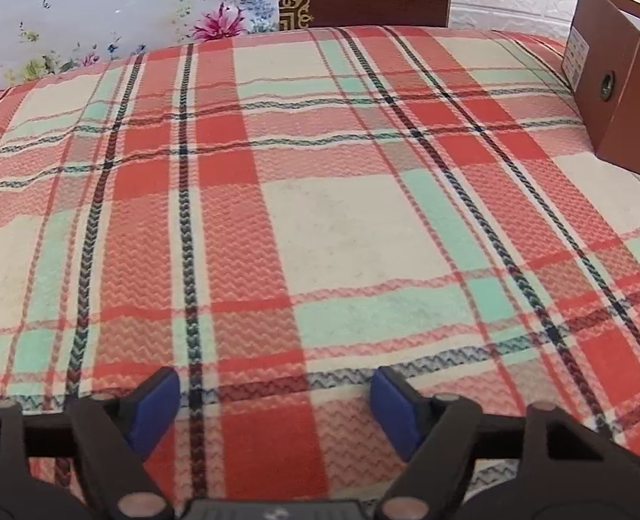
depth reading for point column 80, row 250: 188 mm
Euclidean point column 539, row 178–point column 499, row 247: 78 mm
point column 203, row 429 camera distance: 135 mm
point column 278, row 84 observed depth: 310 mm
greater camera distance (point column 539, row 178, point column 499, row 247): point column 539, row 178
depth at point column 401, row 84: 319 mm
point column 536, row 434 depth estimate: 79 mm
